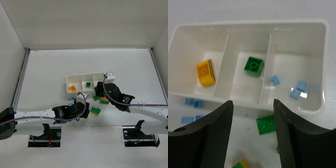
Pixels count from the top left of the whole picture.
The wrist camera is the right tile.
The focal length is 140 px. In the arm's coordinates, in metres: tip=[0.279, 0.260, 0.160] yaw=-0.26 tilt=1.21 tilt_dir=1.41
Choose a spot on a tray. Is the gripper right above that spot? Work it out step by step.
Tray: pixel (250, 25)
Going straight down, the gripper lands at: (262, 108)
Offset right in the image ≈ -0.018 m
Offset up in the image ≈ 0.143 m
Image right, in the arm's axes = (cos(yaw), sin(yaw)) = (cos(-0.26), sin(-0.26)) = (0.966, -0.257)
Image up, in the arm's axes = (-sin(yaw), cos(yaw)) = (0.257, 0.966)
Move = offset right · image right + offset up · image up = -0.018 · (0.966, -0.257) + 0.143 · (0.257, 0.966) = (0.019, 0.143) m
Goal = tip + move = (0.279, 0.260) + (0.019, 0.143) = (0.298, 0.403) m
Distance to move = √(0.019² + 0.143²) = 0.144 m
Lined up (within 0.02 m)? 0.144 ≥ 0.02, so no
